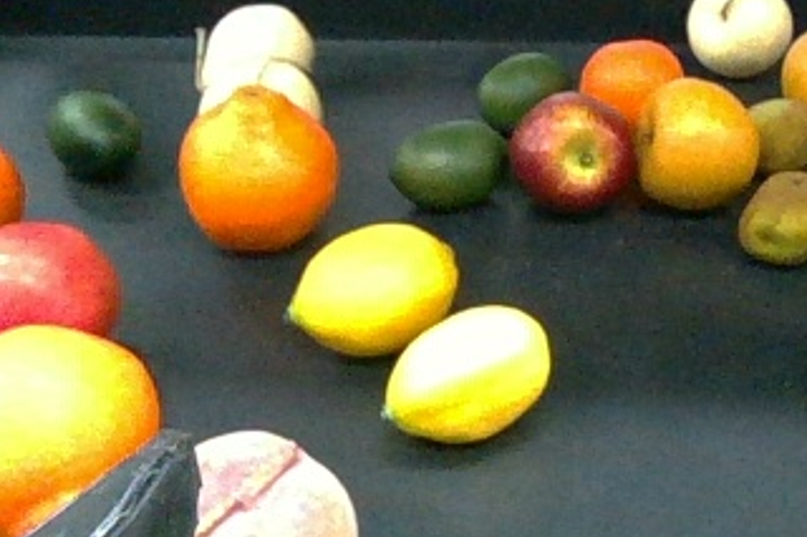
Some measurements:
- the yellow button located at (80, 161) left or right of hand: yellow button not found
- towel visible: 0
